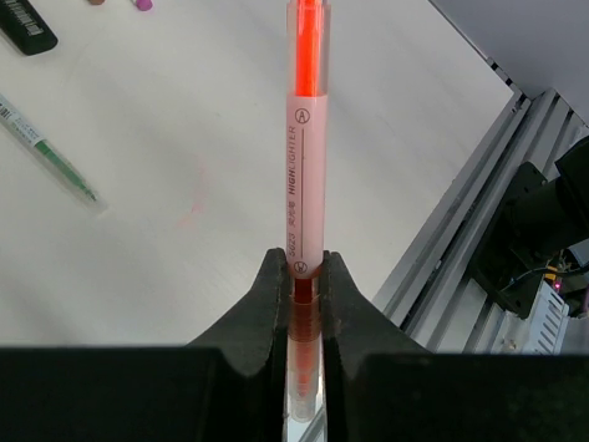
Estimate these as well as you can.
Query: In this picture, how far from the camera is the spot at (15, 115)? I need it in inches. Answer in JSON.
Result: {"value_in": 11.3}
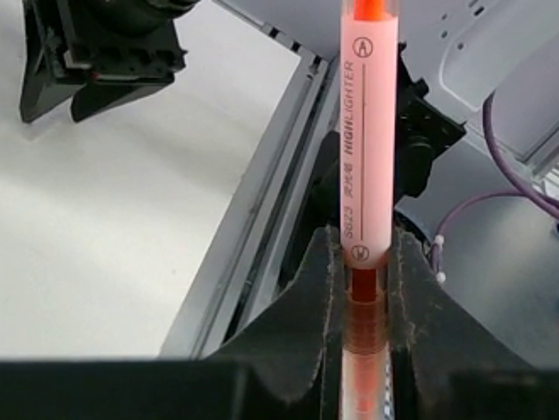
Query: In this picture, how far from the camera is the spot at (498, 210)? I need it in inches. Answer in JSON.
Result: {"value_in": 28.1}
